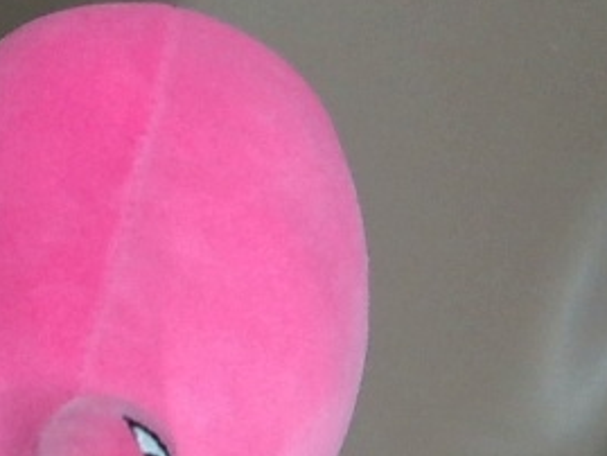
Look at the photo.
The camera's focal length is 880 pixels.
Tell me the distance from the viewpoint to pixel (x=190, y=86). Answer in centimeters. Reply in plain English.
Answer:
Estimated at 19.7 cm.
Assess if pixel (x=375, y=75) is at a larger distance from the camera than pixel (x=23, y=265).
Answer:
Yes
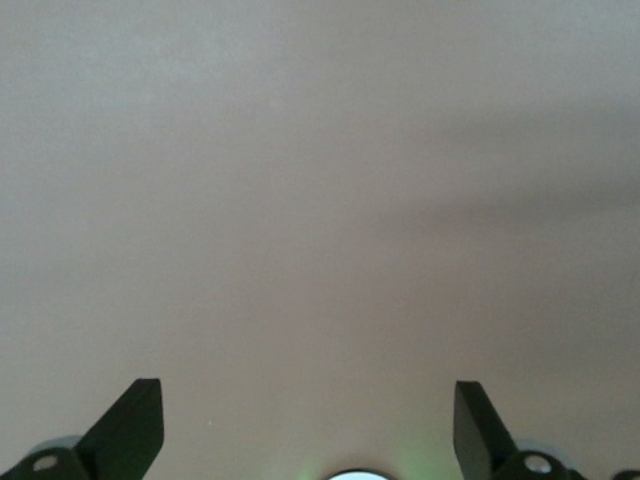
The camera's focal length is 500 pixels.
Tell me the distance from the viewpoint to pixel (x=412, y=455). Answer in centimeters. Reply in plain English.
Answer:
Estimated at 65.7 cm.
